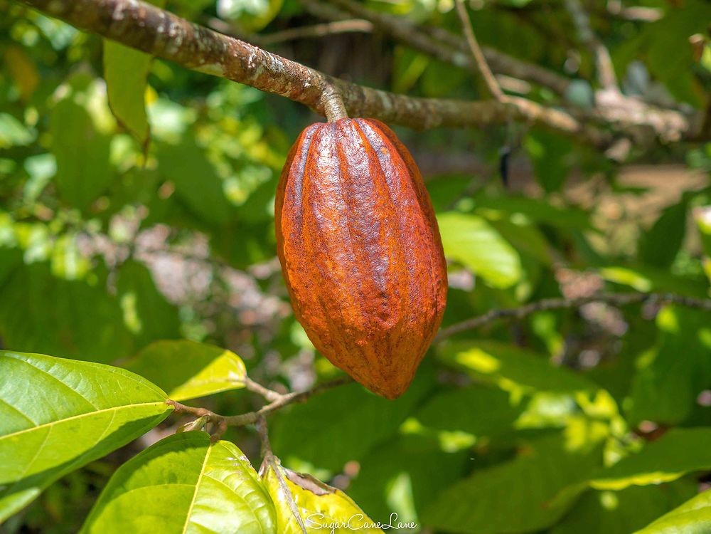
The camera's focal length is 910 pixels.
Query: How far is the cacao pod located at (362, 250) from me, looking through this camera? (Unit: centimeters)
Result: Approx. 48 centimeters
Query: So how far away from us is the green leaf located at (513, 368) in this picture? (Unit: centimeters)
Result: Approx. 76 centimeters
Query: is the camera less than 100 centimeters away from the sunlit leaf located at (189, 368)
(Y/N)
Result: Y
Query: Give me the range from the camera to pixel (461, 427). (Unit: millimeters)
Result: Approx. 757 millimeters
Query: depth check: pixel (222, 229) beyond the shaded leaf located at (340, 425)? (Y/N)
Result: Y
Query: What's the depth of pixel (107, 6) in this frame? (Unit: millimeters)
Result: Approx. 403 millimeters
